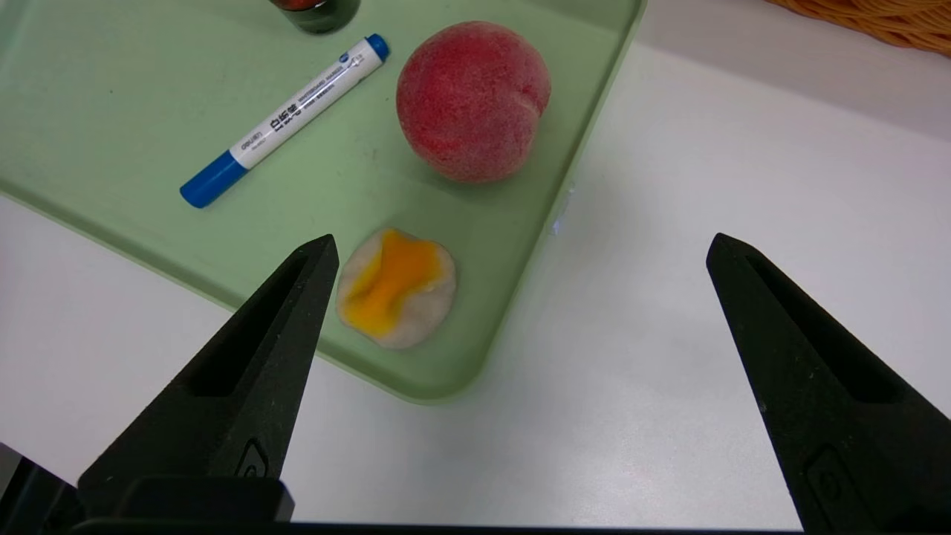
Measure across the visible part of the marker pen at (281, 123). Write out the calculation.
Actual size ≈ 14.5 cm
Edge pixels: (186, 201), (384, 41)
Size in pixels = √((384 - 186)² + (201 - 41)²) = 255 px
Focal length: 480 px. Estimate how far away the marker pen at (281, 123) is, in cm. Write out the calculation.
Depth = focal length · actual size / size in pixels = 480 · 14.5 / 255 = 27.3 cm
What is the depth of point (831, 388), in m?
0.071
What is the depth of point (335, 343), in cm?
27.0
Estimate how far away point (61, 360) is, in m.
0.296
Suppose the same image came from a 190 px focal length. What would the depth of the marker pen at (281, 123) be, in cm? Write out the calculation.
Depth = focal length · actual size / size in pixels = 190 · 14.5 / 255 = 10.8 cm
